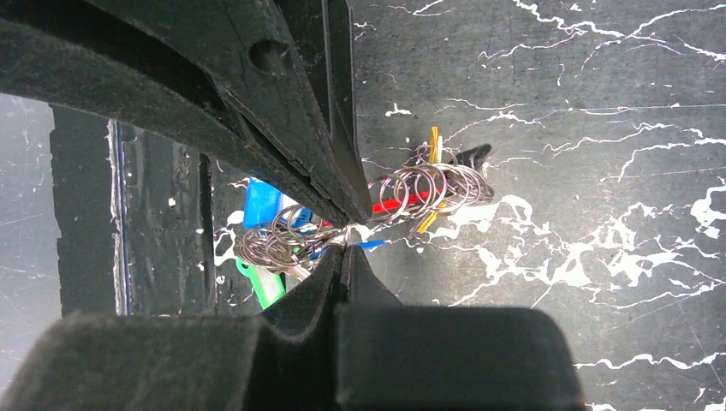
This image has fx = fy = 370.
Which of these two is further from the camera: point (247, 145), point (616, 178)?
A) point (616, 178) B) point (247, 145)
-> A
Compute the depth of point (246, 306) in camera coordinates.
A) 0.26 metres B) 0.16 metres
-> A
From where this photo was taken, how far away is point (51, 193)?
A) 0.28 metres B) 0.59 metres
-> A
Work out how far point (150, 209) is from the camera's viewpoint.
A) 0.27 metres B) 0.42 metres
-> A
